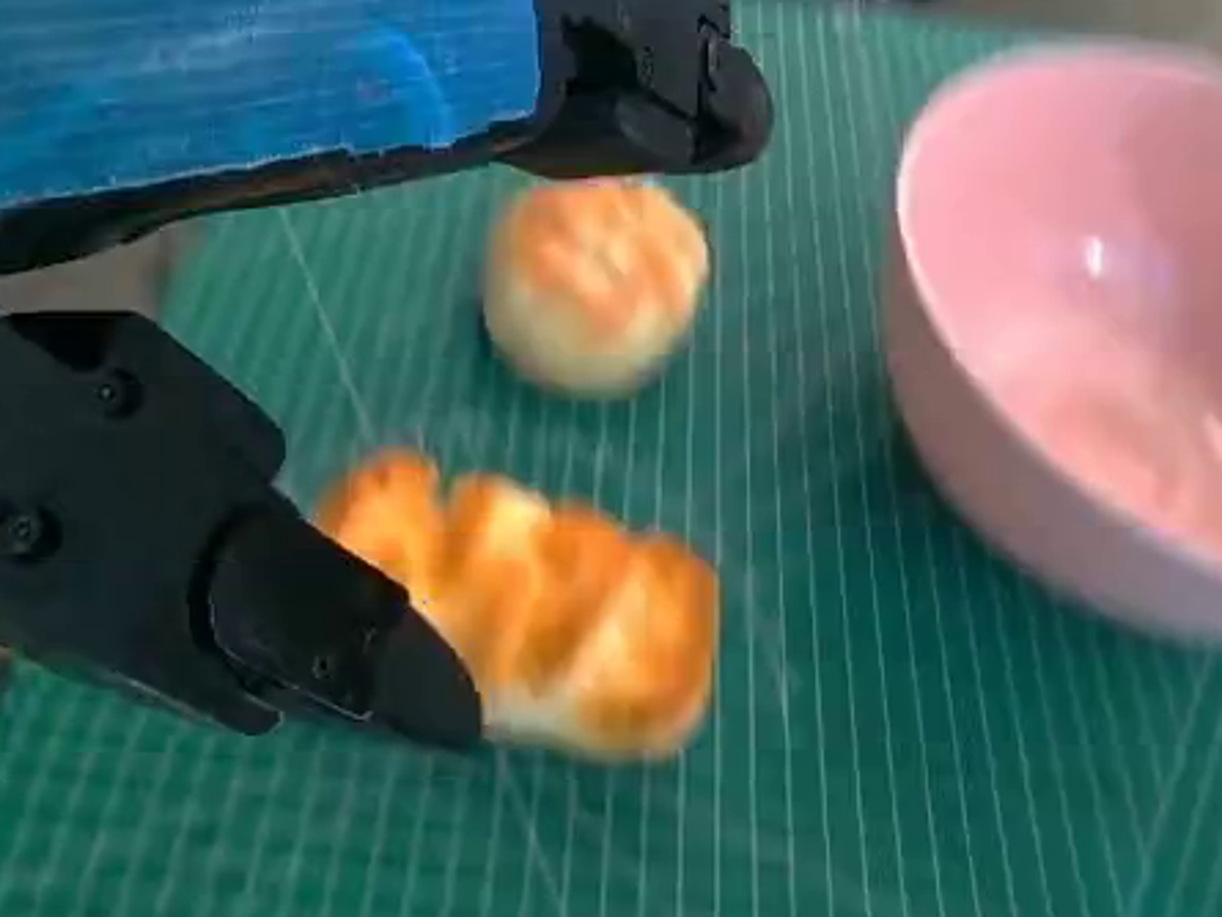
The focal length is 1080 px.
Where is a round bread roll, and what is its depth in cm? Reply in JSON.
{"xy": [591, 278], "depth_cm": 33.2}
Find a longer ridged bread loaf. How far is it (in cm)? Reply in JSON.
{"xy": [534, 599], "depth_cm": 26.7}
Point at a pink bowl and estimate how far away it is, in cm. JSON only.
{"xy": [1173, 355], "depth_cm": 37.5}
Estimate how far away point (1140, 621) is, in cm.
27.5
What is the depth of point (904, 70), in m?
0.486
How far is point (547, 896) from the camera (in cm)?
26.5
